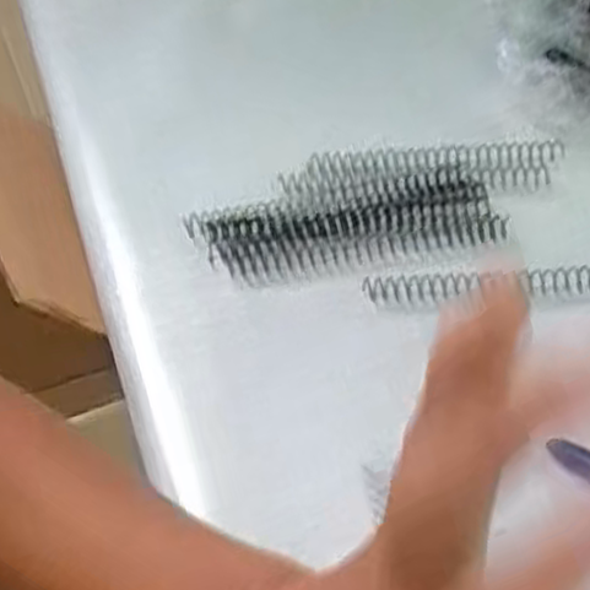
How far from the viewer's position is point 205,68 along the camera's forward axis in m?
0.756

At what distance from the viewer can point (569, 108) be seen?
1.919 feet

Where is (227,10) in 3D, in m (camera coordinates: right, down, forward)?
(-0.051, -0.216, 0.749)

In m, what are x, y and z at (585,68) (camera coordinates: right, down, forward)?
(0.171, -0.132, 0.565)

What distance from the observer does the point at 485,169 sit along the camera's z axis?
21.74 inches

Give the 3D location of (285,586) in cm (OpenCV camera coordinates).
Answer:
(-0.3, 8.1, 25.8)

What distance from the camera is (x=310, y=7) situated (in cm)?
73.1

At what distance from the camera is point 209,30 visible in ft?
2.454

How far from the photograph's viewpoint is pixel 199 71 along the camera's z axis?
75.8 cm

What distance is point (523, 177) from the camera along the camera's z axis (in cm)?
55.3

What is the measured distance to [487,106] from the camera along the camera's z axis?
0.619 meters

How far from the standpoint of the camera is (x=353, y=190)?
0.545 metres
